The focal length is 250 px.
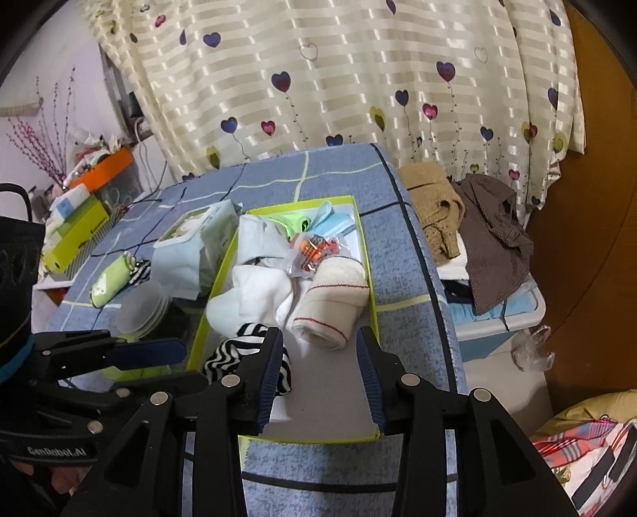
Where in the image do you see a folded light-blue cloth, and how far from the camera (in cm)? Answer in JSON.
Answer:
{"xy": [259, 240], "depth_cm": 23.0}

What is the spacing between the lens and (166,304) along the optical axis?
0.687ft

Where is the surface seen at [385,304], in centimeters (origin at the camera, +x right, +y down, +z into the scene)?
(6.3, 3.2, 22.2)

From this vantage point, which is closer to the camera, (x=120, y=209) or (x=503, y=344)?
(x=120, y=209)

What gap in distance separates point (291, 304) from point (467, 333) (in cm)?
52.7

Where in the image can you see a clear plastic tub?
(143,308)

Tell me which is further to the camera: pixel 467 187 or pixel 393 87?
pixel 467 187

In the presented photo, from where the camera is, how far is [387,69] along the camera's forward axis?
0.427m

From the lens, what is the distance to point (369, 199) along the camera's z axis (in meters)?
0.345

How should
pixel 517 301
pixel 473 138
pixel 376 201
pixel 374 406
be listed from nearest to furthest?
pixel 374 406 → pixel 376 201 → pixel 517 301 → pixel 473 138

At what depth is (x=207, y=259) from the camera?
9.92 inches

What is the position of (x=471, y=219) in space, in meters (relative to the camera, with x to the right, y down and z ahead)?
(0.420, -0.138, 0.563)

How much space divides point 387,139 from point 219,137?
464 millimetres

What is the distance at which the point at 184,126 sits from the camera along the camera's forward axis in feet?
1.808

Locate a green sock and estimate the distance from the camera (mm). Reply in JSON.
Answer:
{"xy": [108, 284], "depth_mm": 297}

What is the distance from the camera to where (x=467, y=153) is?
61.0 centimetres

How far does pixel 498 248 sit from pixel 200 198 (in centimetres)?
75.6

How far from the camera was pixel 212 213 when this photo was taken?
290 millimetres

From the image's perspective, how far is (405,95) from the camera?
0.473 m

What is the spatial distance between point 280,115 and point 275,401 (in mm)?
683
